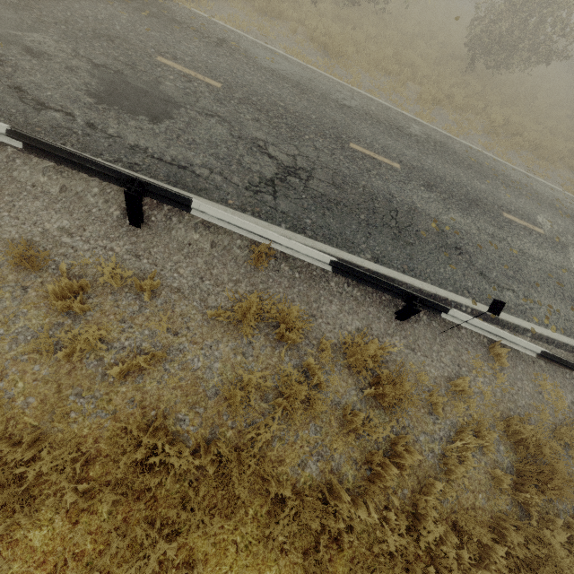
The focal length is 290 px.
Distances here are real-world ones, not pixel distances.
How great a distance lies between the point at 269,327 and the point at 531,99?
2076 cm

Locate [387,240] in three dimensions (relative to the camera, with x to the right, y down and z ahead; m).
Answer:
(2.17, -1.00, 6.24)

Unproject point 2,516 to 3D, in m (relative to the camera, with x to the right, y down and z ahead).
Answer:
(-2.66, 2.14, 2.68)

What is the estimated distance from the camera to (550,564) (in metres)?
3.98

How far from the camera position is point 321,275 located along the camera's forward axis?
5.43 metres

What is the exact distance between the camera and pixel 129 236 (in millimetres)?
4602

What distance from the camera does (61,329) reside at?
12.1ft

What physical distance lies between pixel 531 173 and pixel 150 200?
13814 millimetres

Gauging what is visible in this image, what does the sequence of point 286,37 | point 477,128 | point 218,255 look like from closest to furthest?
point 218,255 → point 286,37 → point 477,128

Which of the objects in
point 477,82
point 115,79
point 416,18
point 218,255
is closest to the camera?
point 218,255

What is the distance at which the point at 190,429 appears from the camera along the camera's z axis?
3648 mm

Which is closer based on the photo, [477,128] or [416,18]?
[477,128]

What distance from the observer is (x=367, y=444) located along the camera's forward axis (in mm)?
4223

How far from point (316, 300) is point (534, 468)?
4375 millimetres

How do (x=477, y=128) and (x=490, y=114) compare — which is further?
(x=490, y=114)

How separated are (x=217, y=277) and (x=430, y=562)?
506cm

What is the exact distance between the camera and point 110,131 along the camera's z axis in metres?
5.25

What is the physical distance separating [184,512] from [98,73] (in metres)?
7.74

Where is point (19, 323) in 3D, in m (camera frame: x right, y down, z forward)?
(-3.34, 0.45, 3.58)

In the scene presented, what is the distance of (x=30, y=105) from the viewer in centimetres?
498

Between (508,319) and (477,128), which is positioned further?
(477,128)

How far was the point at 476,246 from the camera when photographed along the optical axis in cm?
717

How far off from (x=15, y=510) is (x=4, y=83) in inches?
258
